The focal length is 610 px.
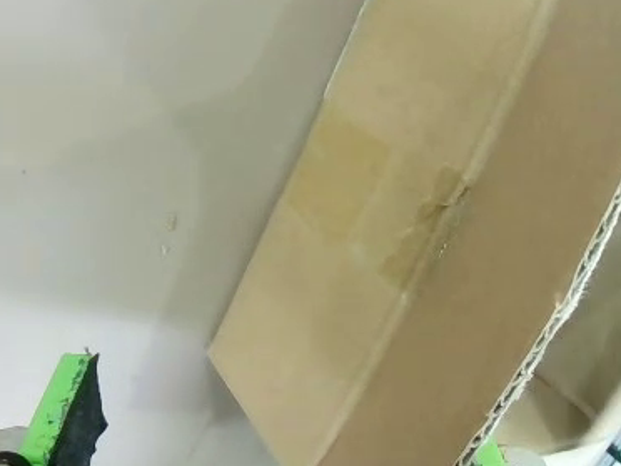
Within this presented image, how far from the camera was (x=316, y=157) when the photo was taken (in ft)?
0.92

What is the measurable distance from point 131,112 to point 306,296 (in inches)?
4.28

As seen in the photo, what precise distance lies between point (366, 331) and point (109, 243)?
120mm

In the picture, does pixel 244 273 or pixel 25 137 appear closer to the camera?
pixel 25 137

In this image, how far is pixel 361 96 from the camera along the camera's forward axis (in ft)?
0.86

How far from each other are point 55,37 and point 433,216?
0.16 m

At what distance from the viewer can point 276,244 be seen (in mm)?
291

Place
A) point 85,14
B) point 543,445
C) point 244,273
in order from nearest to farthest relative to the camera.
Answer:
point 85,14 < point 244,273 < point 543,445

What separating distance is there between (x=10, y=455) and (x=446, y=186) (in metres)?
0.17

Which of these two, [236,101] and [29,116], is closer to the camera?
[29,116]

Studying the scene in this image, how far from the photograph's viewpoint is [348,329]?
0.24 metres

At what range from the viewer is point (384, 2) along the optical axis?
260mm

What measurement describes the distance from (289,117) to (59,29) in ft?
0.38

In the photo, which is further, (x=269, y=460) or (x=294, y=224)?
(x=269, y=460)

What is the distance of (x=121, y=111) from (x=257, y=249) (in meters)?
0.10

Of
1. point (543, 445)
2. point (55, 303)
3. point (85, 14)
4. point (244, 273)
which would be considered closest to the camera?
point (85, 14)

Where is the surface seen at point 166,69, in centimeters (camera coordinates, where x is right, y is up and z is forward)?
(-5.8, 6.8, 23.8)

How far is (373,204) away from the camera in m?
0.24

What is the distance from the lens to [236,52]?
252 mm

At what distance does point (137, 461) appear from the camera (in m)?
0.33

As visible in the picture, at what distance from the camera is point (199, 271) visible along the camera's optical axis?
293mm

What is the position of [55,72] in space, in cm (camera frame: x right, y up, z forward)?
(-9.7, 6.2, 21.4)

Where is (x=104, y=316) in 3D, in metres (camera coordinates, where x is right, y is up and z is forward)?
(-0.097, -0.040, 0.275)
